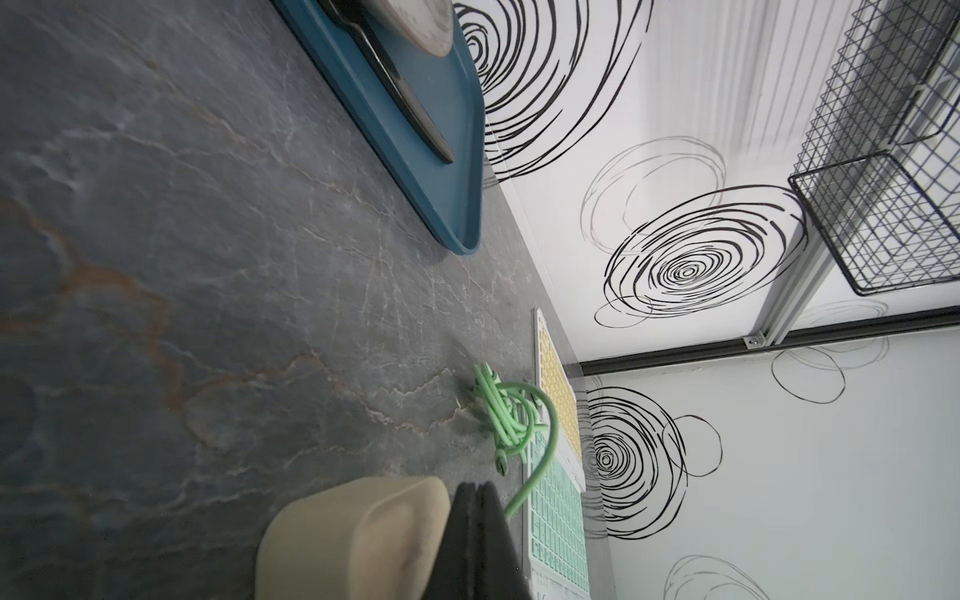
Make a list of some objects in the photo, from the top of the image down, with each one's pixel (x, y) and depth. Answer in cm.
black knife: [354, 27], 14.8 cm
blue tray: [447, 198], 22.4 cm
green and yellow keyboard: [555, 563], 29.0 cm

